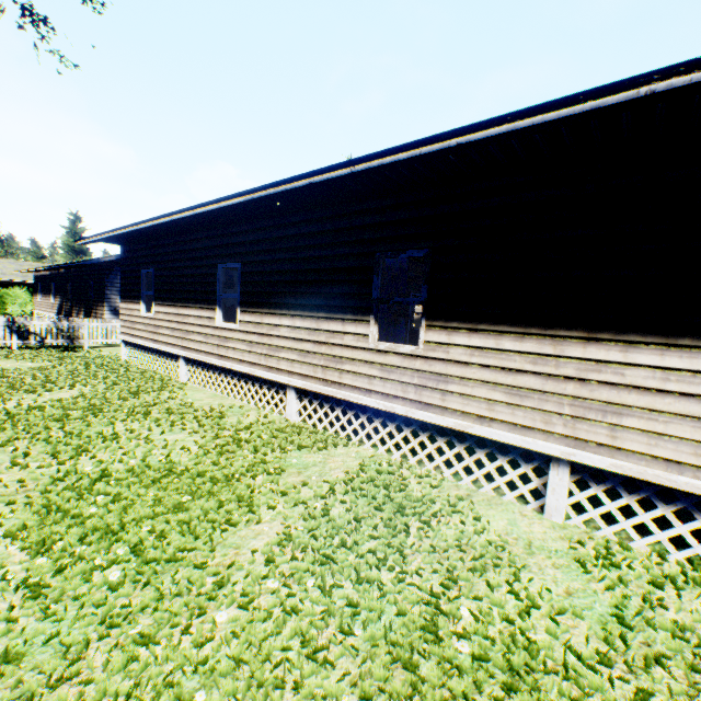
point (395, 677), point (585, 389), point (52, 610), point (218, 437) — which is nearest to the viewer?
point (395, 677)

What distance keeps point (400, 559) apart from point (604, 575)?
1.96m

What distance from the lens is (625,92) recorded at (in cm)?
282

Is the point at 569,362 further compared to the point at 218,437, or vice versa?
the point at 218,437

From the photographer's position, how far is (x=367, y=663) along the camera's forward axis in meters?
2.47

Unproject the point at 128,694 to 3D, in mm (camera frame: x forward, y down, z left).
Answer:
(2139, 2102, 1353)

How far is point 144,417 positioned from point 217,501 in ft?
12.4

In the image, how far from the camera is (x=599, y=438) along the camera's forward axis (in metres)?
4.04

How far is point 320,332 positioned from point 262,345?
1.88 m

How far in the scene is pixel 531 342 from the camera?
14.6ft

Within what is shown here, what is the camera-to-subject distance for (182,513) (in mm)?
4035

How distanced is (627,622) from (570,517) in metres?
1.71

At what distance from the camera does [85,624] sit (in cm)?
261

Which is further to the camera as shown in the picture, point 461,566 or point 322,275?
point 322,275

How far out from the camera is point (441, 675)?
95.3 inches

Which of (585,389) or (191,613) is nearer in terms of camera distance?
(191,613)

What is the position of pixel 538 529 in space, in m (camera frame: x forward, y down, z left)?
(4.17, 2.13, -2.23)

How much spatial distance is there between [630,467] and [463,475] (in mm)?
2033

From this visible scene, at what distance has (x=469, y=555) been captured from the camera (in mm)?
3645

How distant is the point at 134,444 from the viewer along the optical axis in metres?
5.91

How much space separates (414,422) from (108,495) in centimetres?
428

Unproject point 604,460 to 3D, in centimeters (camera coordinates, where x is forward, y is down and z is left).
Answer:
(393, 123, -284)

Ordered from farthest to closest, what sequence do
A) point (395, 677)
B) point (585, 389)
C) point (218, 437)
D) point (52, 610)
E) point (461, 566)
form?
point (218, 437) > point (585, 389) > point (461, 566) > point (52, 610) > point (395, 677)
